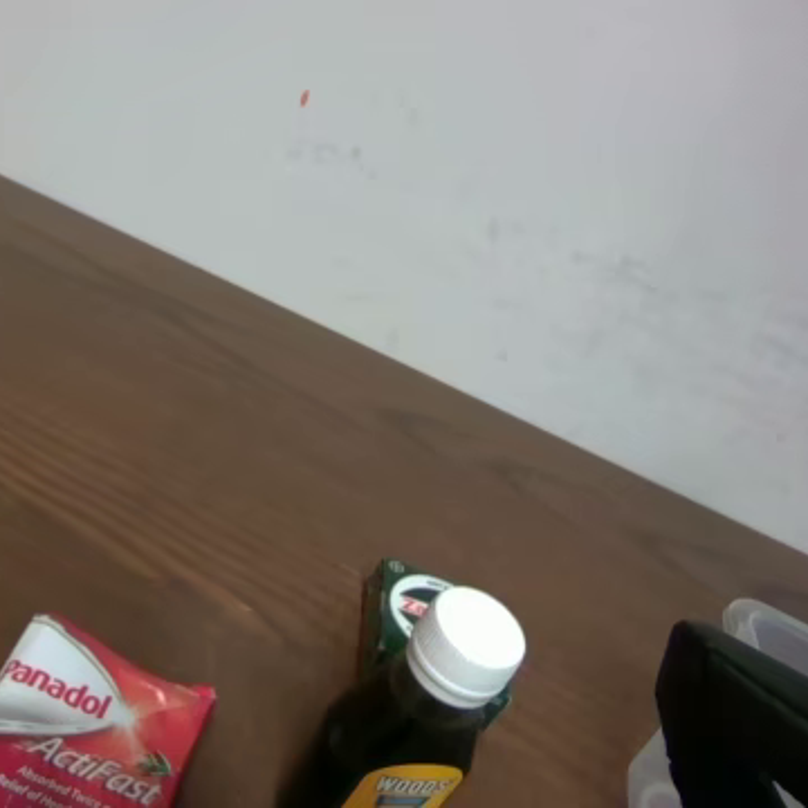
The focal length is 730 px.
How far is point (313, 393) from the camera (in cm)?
52.6
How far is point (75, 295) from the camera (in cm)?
52.7
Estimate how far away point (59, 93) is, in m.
0.616
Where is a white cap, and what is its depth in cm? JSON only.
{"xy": [467, 643], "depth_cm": 20.4}
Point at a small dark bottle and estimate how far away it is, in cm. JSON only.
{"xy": [389, 755], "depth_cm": 21.7}
